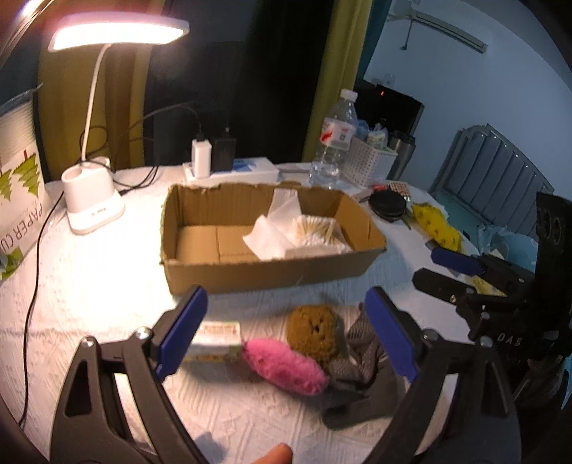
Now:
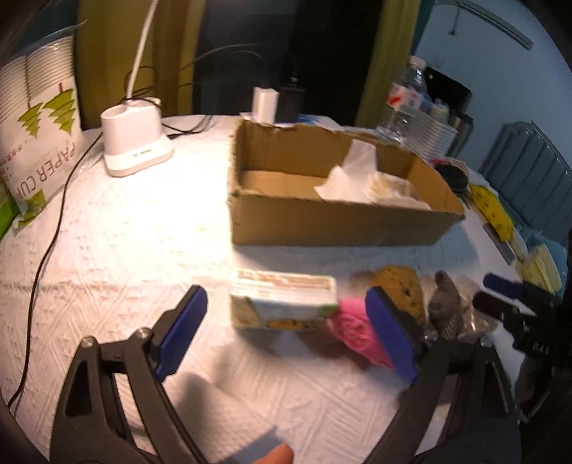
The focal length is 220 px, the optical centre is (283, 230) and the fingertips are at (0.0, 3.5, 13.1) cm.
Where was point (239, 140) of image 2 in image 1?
[169, 207]
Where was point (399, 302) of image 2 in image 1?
[306, 337]
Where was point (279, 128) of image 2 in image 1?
[206, 188]
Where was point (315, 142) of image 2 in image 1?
[240, 197]
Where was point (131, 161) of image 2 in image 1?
[90, 221]
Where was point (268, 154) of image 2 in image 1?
[199, 211]
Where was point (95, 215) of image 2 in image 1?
[65, 271]
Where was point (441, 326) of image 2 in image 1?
[361, 352]
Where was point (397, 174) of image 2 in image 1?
[322, 213]
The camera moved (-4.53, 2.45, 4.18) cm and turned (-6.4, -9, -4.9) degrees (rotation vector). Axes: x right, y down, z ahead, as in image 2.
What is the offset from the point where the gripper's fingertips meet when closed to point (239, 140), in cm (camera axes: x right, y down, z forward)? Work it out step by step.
In image 1: (169, 207)
Lens distortion: too large to triangulate
Depth by eye ≈ 21.0 cm
Right of the camera ≈ -4.6 cm
Down from the camera ≈ -9.3 cm
Offset = (right, down, depth) − fingertips = (-4.6, -9.3, 21.0) − (0.0, 3.5, 13.1) = (-4.6, -12.8, 7.9) cm
Between the fingers? no
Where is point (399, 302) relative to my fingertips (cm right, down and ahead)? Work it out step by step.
In image 1: (306, 337)
Lens distortion: too large to triangulate
Depth by eye ≈ 14.4 cm
Right of the camera ≈ 8.8 cm
Down from the camera ≈ 5.5 cm
Offset = (right, down, depth) − fingertips = (8.8, 5.5, 14.4) − (0.0, 3.5, 13.1) = (8.8, 2.0, 1.3) cm
Between the fingers? no
